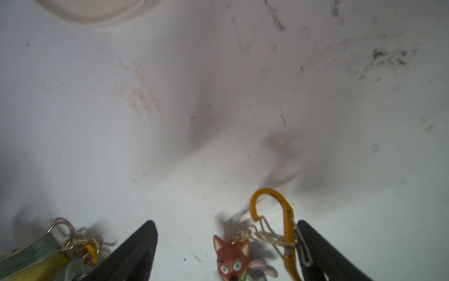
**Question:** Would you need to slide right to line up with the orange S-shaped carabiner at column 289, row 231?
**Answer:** yes

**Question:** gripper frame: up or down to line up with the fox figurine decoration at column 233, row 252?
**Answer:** Move down.

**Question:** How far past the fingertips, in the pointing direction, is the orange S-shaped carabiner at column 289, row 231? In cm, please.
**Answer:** About 0.8 centimeters, forward only.

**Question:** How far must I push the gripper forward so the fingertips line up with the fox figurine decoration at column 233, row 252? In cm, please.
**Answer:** The fox figurine decoration at column 233, row 252 is 0.6 centimeters ahead.

